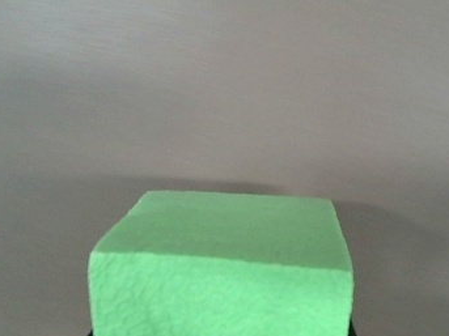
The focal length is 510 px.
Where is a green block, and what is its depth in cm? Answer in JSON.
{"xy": [221, 293], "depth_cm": 11.3}
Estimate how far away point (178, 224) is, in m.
0.133
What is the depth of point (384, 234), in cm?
19.6
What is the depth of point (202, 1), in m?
0.194
